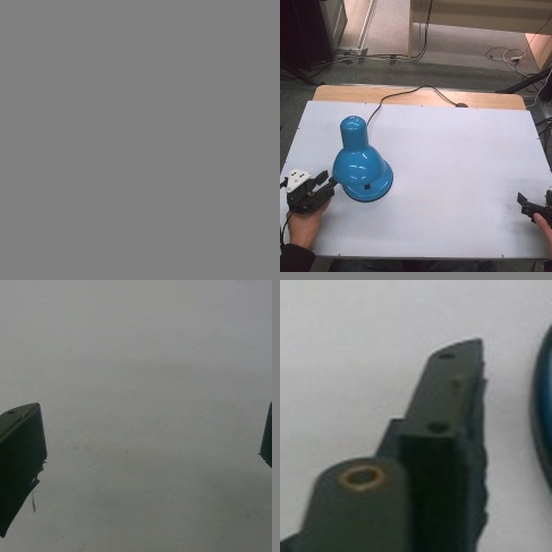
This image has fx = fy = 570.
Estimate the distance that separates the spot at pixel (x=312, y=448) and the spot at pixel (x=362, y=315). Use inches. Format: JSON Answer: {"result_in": 2.0}
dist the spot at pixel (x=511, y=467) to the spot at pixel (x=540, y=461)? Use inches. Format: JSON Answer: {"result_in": 0.3}
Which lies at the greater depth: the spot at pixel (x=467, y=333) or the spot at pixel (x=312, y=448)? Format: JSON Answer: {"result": "spot at pixel (x=467, y=333)"}
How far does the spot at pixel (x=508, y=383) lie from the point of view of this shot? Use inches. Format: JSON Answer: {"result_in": 6.5}
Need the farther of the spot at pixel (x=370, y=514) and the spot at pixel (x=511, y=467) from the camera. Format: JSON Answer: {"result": "spot at pixel (x=511, y=467)"}
